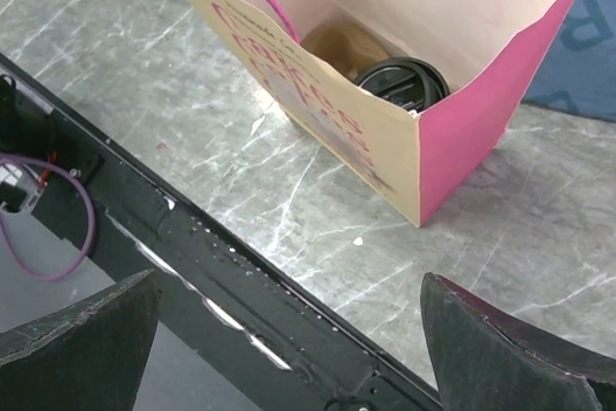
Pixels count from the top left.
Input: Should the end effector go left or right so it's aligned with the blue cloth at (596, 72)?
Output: right
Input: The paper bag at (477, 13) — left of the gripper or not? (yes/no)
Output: no
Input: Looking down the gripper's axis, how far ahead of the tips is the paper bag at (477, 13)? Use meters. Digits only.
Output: 0.223
